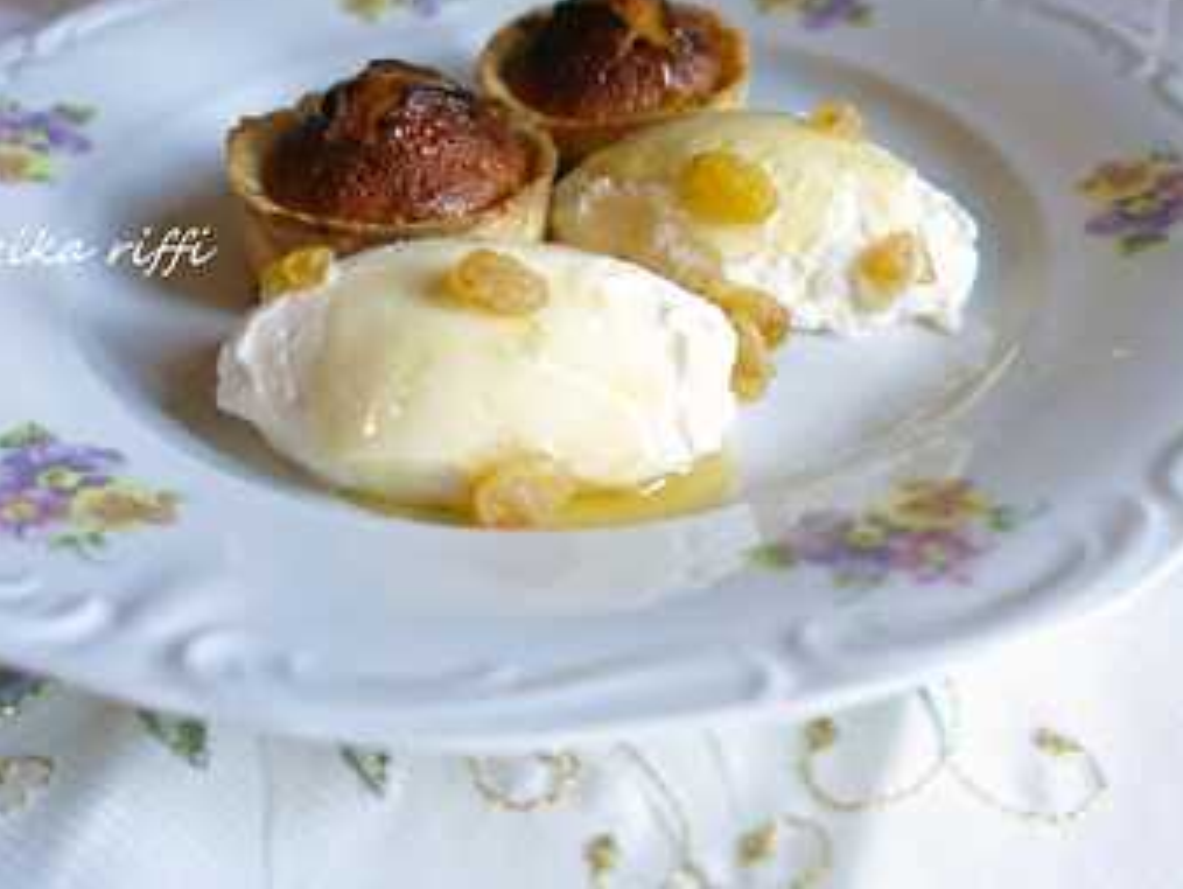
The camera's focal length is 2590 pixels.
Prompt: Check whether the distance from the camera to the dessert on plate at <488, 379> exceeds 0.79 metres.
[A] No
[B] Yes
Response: [A]

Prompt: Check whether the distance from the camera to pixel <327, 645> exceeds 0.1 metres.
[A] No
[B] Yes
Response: [B]

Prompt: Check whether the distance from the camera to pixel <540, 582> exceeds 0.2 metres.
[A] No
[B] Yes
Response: [B]

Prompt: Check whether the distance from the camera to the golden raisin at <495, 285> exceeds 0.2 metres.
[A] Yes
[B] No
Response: [A]

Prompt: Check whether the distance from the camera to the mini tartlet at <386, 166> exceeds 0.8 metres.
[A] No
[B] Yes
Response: [A]

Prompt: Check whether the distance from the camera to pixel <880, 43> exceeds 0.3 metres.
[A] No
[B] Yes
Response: [B]

